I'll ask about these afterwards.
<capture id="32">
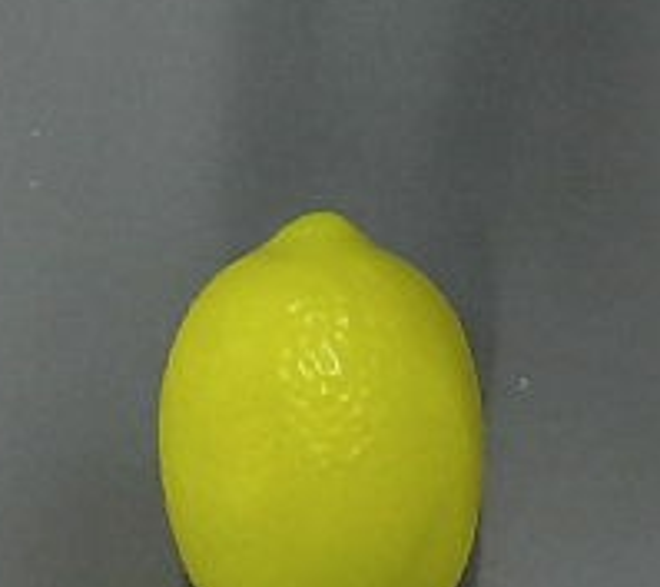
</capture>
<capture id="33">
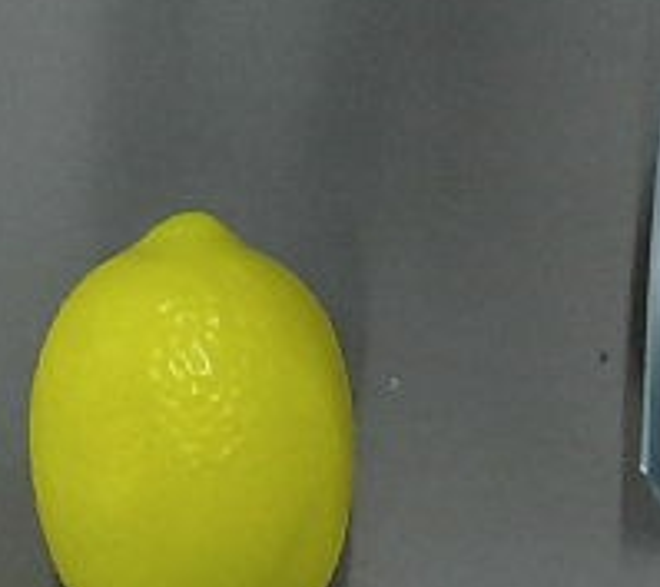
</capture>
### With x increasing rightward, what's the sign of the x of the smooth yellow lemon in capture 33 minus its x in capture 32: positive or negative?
Negative

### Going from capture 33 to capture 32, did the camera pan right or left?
Left

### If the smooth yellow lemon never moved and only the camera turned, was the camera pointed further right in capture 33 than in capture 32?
Yes

